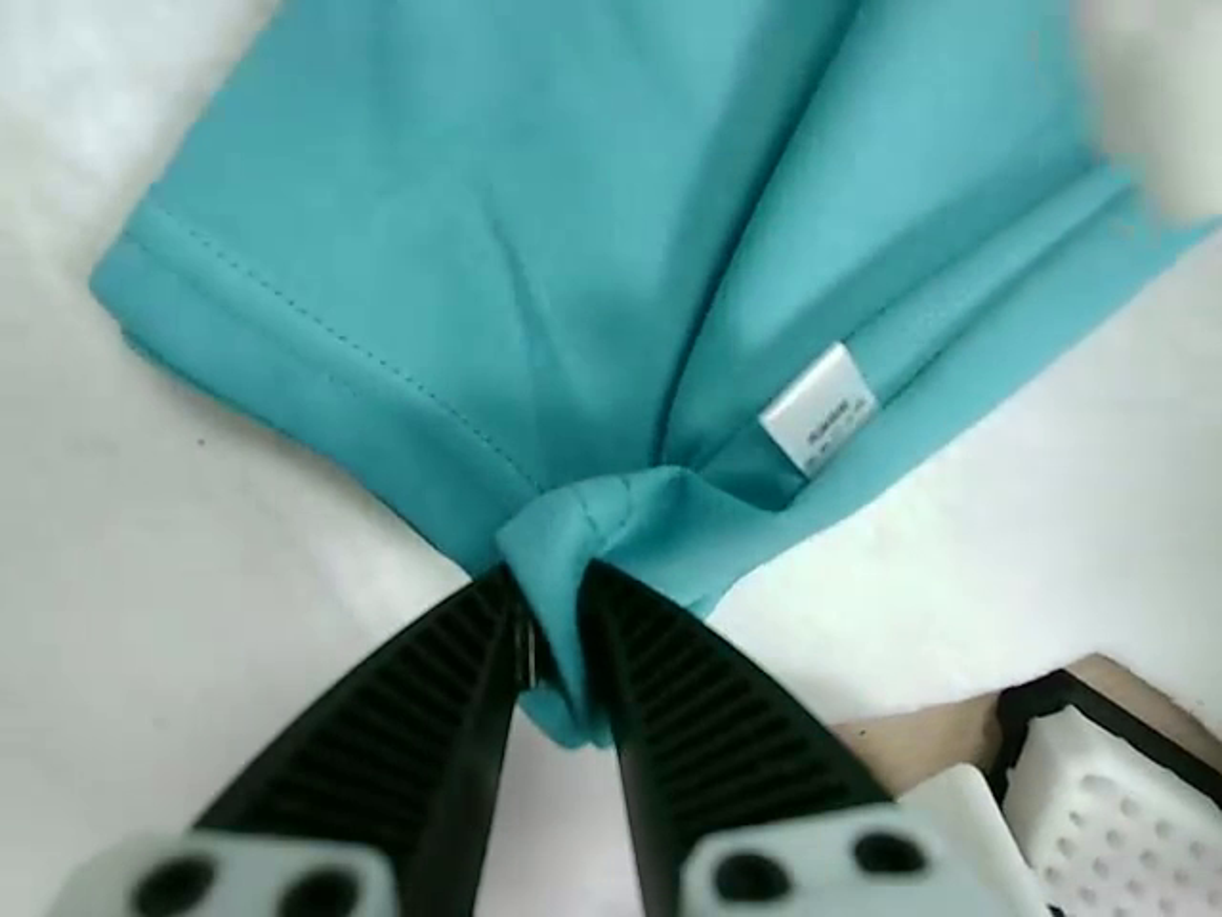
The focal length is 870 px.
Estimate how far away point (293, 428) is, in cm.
15.3
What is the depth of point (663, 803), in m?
0.086
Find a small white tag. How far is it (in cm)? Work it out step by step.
Location: (825, 405)
Edge pixels: (783, 448), (858, 372)
Size in the image = sqrt((858 - 783)^2 + (448 - 372)^2) = 107 px
Real size: about 1.8 cm
Distance from the camera = focal length * real size / size in the image = 870 * 1.8 / 107 = 14.6 cm
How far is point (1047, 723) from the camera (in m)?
0.184
